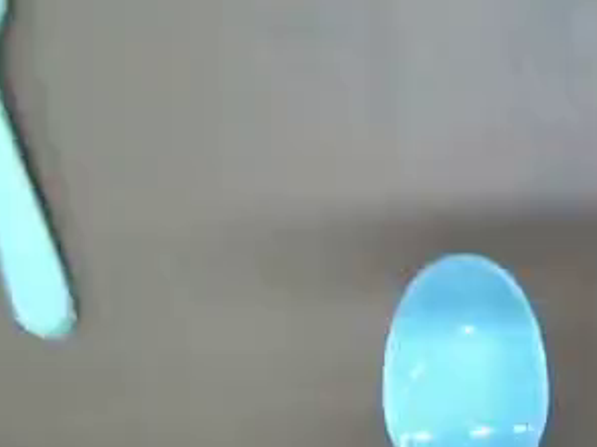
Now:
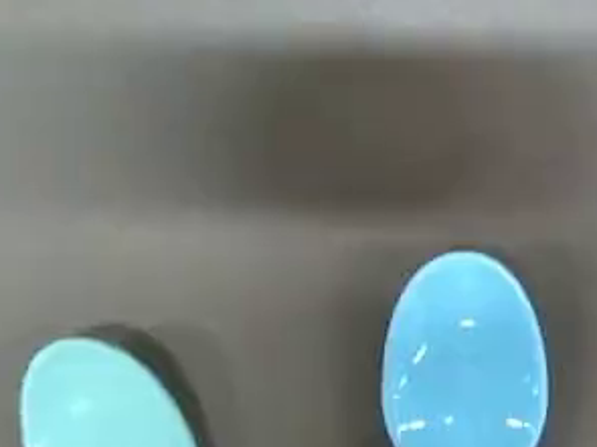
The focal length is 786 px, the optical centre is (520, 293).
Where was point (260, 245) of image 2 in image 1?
out of view
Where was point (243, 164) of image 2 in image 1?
out of view
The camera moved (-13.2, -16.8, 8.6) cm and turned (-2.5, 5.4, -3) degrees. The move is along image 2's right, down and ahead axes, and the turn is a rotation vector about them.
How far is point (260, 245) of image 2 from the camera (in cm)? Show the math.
Same point in image 1: out of view, so can't triangulate
Estimated depth ≈ 15.2 cm
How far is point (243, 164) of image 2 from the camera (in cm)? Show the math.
Same point in image 1: out of view, so can't triangulate
Estimated depth ≈ 14.8 cm
